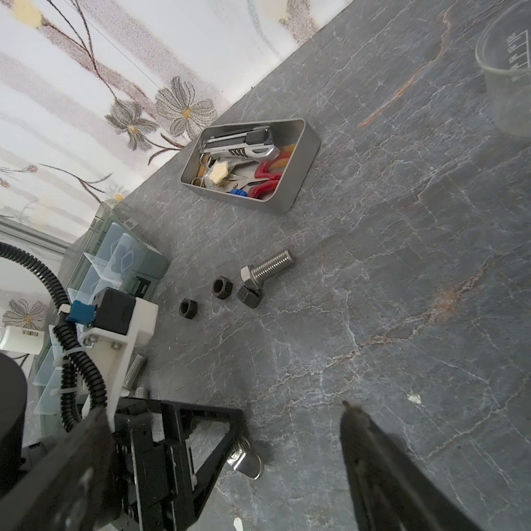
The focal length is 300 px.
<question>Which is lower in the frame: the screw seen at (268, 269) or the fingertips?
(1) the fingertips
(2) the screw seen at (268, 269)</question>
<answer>1</answer>
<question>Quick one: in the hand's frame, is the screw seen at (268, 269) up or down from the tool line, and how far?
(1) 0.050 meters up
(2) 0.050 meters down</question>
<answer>2</answer>
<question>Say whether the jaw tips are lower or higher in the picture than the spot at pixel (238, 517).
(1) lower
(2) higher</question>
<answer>2</answer>
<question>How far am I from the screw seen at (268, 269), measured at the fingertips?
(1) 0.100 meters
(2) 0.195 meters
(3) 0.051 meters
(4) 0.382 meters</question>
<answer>2</answer>
